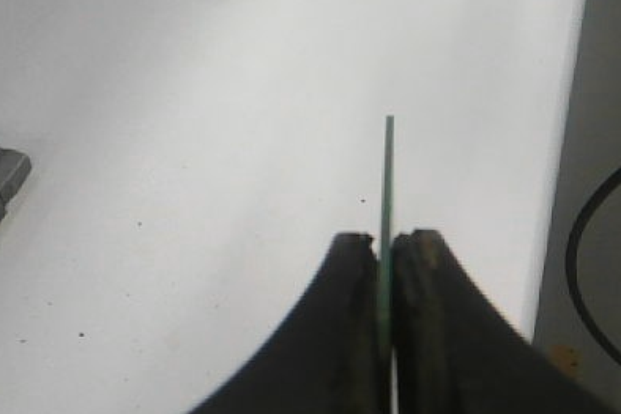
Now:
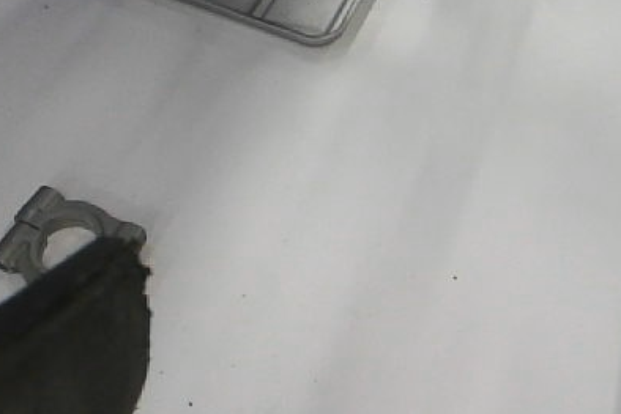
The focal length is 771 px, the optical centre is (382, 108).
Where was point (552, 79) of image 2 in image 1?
[464, 3]
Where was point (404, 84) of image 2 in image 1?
[311, 7]
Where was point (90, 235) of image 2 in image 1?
out of view
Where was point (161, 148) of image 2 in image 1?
[47, 74]
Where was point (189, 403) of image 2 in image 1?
[80, 334]
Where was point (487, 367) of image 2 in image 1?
hidden
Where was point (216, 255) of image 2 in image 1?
[109, 183]
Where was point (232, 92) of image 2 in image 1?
[126, 15]
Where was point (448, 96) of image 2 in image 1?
[357, 20]
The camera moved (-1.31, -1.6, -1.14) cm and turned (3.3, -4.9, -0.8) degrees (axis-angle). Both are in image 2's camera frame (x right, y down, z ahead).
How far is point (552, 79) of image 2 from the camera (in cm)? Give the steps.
Same point in image 1: (464, 3)
Lens distortion: small
Corrected for the turn = (464, 3) rotated by (-3.3, 4.9, 0.8) degrees = (532, 49)
Parallax in y = 49 - 79 = -30 px
Pixels from centre = 49 - 108 = -59 px
Depth = (focal length * move down - pixels from centre * move ahead) / parallax = (771 * (-1.6) - (-59) * (-1.14)) / (-30) = (-1233.6 - 67.26) / (-30) = -1300.86 / (-30) = 43.4 cm
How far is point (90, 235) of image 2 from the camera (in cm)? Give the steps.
Same point in image 1: out of view, so can't triangulate
Depth by eye ~ 33.8 cm
